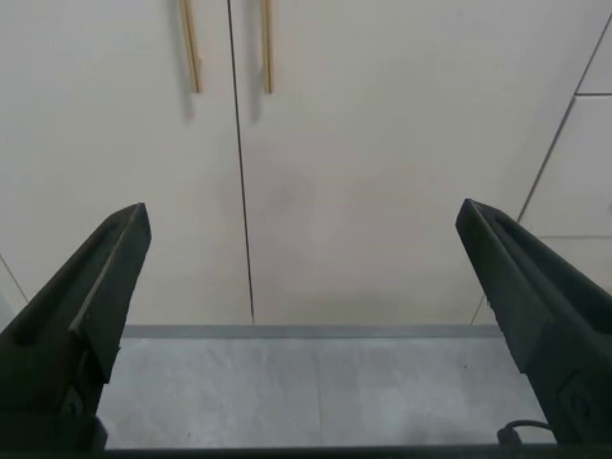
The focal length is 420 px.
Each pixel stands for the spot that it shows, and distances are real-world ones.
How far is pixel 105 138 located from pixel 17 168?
0.434 ft

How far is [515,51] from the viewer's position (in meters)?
0.478

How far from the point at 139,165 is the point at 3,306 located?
39.0 centimetres

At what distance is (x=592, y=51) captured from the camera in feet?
1.600

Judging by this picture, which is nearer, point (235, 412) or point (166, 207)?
point (166, 207)

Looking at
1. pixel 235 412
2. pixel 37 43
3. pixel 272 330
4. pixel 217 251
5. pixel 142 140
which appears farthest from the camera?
pixel 272 330

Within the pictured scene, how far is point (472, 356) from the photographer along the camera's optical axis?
84.9cm

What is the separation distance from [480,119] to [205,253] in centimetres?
41.6

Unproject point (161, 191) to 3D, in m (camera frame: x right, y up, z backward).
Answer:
(-0.198, 0.051, -0.554)

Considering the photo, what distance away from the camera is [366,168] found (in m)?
0.557

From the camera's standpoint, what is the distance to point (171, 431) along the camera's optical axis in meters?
0.694

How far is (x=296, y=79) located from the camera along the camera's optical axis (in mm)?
475

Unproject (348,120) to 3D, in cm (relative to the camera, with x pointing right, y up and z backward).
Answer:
(5.0, 13.2, -51.1)

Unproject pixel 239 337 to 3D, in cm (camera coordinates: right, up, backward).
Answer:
(-13.9, -22.1, -84.5)

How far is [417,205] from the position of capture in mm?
602

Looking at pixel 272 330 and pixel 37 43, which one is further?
pixel 272 330

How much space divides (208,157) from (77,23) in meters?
0.200

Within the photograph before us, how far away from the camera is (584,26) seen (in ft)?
1.536

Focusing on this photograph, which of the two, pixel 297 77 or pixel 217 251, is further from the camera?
pixel 217 251

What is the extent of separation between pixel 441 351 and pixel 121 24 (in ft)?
2.553

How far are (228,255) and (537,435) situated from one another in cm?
61.2

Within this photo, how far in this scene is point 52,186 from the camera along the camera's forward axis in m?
0.534

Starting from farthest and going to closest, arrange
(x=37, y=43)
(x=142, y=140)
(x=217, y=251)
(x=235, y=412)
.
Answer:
1. (x=235, y=412)
2. (x=217, y=251)
3. (x=142, y=140)
4. (x=37, y=43)
